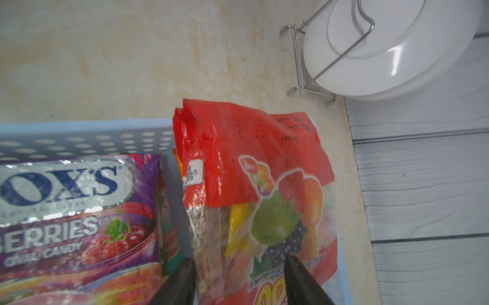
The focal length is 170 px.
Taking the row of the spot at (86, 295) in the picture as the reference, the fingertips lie above it.
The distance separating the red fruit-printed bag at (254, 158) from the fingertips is 0.053 m.
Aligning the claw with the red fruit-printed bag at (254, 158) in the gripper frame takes 0.007 m right and 0.046 m up.
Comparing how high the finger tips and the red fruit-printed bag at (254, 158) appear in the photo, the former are lower.
